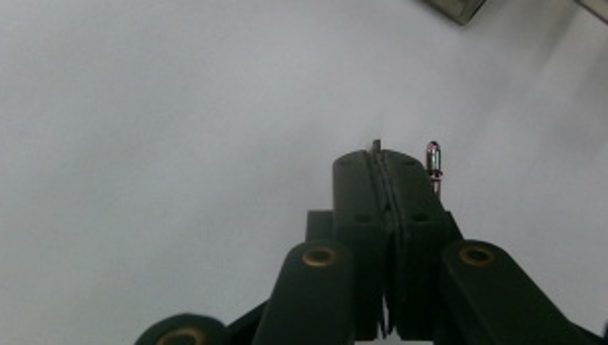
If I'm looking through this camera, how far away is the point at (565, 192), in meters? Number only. 0.134
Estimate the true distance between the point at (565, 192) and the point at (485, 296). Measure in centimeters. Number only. 9.4
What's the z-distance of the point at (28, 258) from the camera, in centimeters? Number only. 13.5
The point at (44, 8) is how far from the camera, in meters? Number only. 0.152
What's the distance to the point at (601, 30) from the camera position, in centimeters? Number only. 14.5
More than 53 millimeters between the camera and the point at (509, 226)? Yes.
